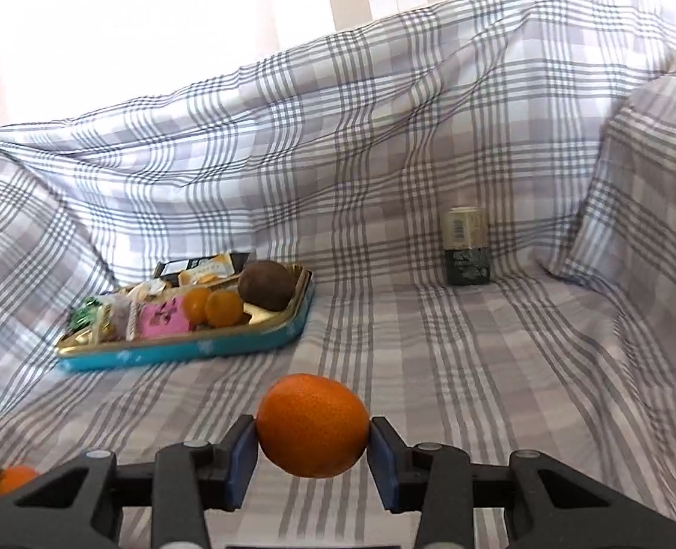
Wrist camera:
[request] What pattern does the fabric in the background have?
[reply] A plaid check
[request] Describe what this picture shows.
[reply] A gripper holds an orange citrus fruit in front of a surface draped in checked cloth, with a tray of fruit and wrapped sweets and a small can further back.
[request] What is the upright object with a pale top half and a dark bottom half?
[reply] It looks like a small drink can.
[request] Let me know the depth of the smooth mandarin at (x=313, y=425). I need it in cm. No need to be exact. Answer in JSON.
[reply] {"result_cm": 12}
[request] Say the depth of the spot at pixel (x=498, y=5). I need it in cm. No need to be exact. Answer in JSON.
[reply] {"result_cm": 47}
